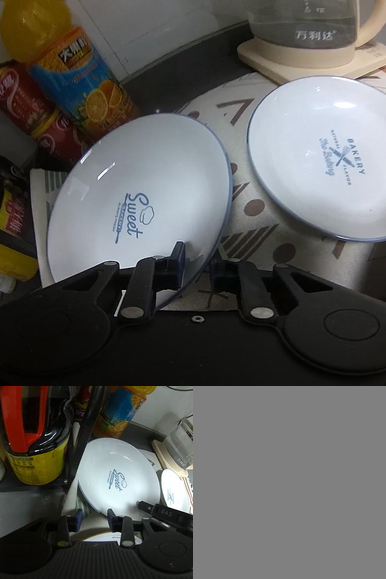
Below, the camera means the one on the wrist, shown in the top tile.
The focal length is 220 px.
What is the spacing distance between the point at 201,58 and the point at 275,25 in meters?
0.136

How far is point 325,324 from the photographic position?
4.4cm

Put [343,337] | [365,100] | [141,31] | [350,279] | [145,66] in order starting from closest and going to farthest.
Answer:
[343,337] → [350,279] → [365,100] → [141,31] → [145,66]

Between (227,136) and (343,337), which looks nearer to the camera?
(343,337)

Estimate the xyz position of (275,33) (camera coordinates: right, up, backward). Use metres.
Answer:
(0.089, 0.176, -0.183)

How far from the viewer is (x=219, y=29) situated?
28.4cm

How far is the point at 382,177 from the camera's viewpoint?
0.455ft

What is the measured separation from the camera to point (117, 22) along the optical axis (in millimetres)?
224

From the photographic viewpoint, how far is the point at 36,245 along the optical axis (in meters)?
0.178

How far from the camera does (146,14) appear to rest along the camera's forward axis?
229 mm

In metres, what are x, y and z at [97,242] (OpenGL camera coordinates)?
(-0.098, -0.051, -0.209)

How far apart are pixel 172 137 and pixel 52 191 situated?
156 millimetres

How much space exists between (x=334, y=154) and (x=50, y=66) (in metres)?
0.284

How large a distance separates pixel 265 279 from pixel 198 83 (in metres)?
0.267

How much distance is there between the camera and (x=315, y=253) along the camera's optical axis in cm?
13.7

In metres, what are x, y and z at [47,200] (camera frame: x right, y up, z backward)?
(-0.166, -0.008, -0.214)

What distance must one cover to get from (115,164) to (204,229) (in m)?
0.130

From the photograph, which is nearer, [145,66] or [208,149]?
[208,149]

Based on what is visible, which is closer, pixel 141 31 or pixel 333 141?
pixel 333 141

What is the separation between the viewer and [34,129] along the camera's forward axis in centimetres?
22.0

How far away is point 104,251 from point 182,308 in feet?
0.325

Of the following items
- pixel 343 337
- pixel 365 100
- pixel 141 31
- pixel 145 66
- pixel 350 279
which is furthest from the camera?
pixel 145 66

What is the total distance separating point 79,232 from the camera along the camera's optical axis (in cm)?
21.0
